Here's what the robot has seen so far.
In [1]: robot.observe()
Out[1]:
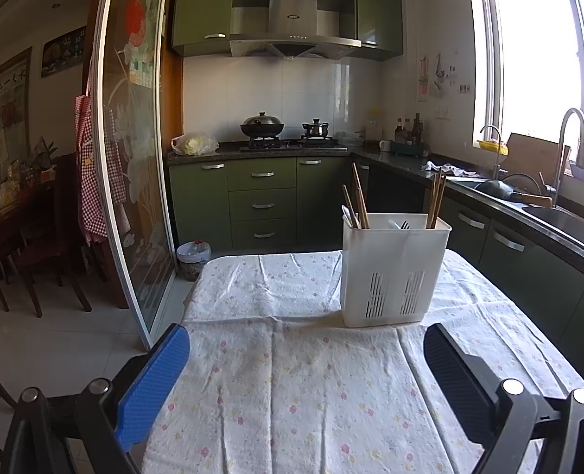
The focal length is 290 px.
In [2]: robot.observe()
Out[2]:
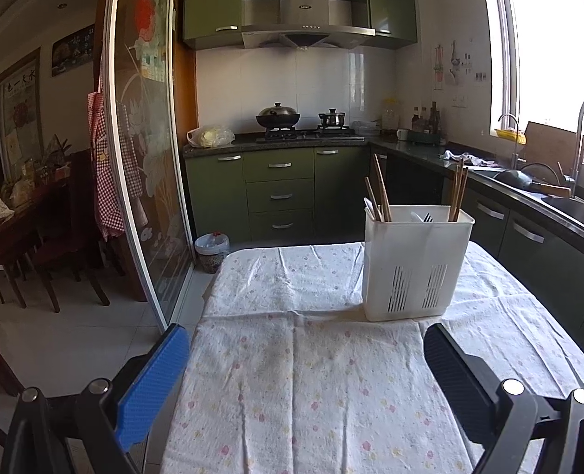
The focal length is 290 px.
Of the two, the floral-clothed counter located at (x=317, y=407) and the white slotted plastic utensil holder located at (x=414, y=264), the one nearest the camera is the floral-clothed counter.
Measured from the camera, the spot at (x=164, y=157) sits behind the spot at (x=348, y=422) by 126 centimetres.
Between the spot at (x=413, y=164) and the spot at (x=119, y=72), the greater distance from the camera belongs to the spot at (x=413, y=164).
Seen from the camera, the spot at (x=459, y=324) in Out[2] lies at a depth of 36 centimetres.
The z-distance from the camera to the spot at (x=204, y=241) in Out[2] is 197 centimetres.
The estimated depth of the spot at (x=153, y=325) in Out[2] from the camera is 143 centimetres.
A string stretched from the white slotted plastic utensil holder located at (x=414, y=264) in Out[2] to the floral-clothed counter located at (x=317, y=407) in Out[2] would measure 22 centimetres.
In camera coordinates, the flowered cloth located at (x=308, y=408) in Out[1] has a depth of 28 centimetres.
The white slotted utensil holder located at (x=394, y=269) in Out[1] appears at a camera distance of 36 centimetres.
